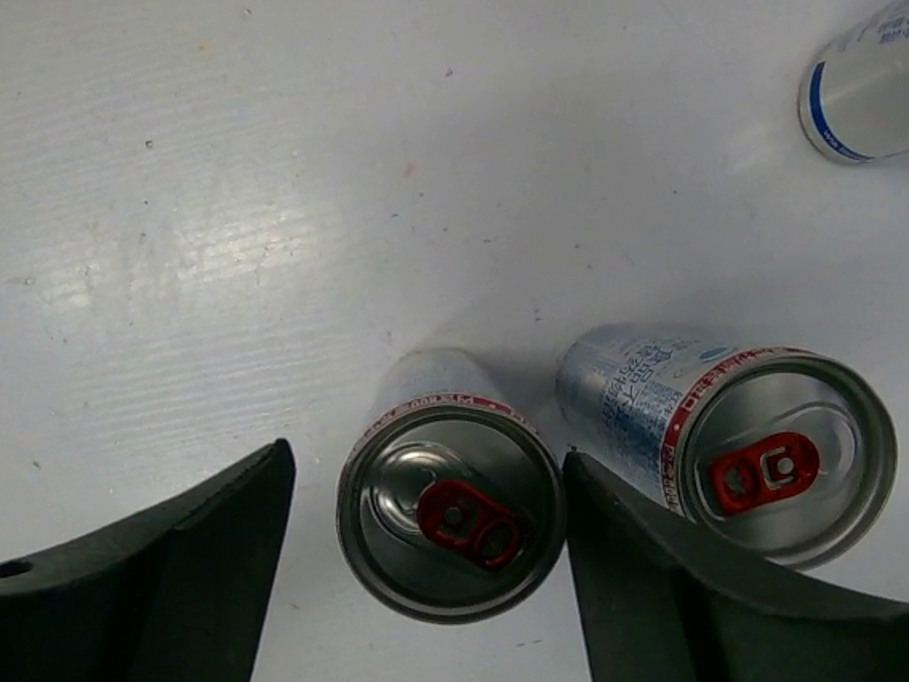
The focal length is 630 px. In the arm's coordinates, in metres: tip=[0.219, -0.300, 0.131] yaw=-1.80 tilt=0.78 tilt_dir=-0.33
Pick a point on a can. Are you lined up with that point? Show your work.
Can: at (767, 444)
Spot straight below the gripper: (425, 462)
Gap right in the image ≈ 0.076 m
Gap up in the image ≈ 0.006 m
Image right, in the arm's axes = (cos(yaw), sin(yaw)) = (cos(-1.80), sin(-1.80)) = (-0.227, -0.974)
Image up, in the arm's axes = (-sin(yaw), cos(yaw)) = (0.974, -0.227)
Move = gap right · image right + gap up · image up = 0.076 · (-0.227, -0.974) + 0.006 · (0.974, -0.227) = (-0.011, -0.075) m
Target = tip + move = (0.219, -0.300) + (-0.011, -0.075) = (0.208, -0.375) m
Length of the move = √((-0.011)² + (-0.075)²) = 0.076 m
Lined up (within 0.02 m)? 0.076 ≥ 0.02, so no
